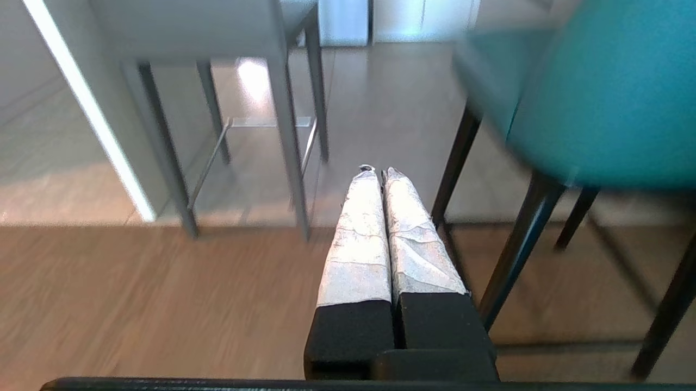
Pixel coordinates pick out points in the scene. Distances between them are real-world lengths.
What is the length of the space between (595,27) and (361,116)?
141.2 centimetres

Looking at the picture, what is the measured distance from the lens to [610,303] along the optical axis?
35.42 inches

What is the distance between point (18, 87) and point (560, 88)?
2.388 meters

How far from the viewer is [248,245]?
3.528 ft

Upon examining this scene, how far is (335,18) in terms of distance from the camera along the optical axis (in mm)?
2351

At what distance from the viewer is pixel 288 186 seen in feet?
4.229

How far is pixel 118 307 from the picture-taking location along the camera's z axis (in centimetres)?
91.6

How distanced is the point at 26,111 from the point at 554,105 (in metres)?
2.374

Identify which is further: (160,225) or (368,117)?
(368,117)

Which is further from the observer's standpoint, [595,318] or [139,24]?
[595,318]

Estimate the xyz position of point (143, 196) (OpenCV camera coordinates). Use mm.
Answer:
(-651, -9, 1092)

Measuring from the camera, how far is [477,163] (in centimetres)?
137.5

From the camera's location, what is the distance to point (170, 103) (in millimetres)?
1241

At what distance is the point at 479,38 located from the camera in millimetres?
589

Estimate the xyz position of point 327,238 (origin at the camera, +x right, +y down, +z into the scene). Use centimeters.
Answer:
(-7.3, 12.0, 110.4)

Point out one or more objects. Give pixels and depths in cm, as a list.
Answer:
- teal stool [598, 103]: 33.2 cm
- wood floor [136, 304]: 92.1 cm
- grey stool [210, 32]: 70.6 cm

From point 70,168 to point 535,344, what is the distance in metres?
1.705

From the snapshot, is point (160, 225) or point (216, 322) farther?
point (160, 225)
